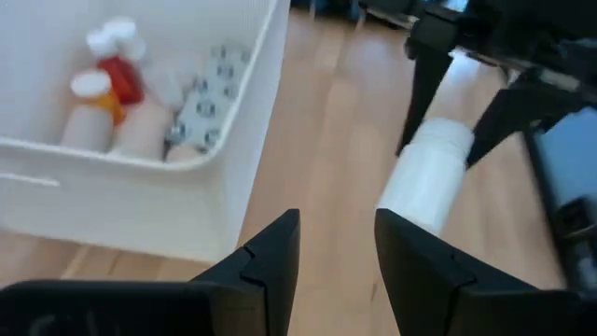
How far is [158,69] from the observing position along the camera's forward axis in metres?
0.458

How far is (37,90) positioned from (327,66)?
0.432m

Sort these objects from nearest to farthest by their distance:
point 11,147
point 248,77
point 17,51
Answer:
point 11,147 → point 248,77 → point 17,51

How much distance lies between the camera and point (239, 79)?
1.367ft

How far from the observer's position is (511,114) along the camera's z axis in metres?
0.187

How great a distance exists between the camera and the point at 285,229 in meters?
0.086

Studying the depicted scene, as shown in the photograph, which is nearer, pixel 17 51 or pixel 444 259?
pixel 444 259

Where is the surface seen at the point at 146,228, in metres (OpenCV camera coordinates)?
(-0.124, 0.046, 0.242)

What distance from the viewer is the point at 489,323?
0.048 m

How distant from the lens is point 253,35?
0.450 m

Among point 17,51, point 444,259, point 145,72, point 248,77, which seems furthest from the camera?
point 145,72

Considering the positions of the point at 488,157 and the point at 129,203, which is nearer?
the point at 129,203

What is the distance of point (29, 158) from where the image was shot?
0.533 feet

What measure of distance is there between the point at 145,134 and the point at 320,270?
287mm

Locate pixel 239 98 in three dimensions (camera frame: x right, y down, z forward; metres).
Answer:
(-0.039, -0.045, 0.189)

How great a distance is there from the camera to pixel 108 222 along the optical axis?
0.794 feet

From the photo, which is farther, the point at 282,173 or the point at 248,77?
the point at 282,173

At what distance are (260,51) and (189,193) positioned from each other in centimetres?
11.8

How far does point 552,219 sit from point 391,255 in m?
0.463

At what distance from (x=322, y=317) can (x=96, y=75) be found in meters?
0.413

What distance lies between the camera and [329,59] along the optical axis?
0.580m

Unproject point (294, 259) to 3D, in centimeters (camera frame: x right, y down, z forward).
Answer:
(-0.2, 2.7, 9.2)

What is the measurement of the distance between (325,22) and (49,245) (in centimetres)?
61.3
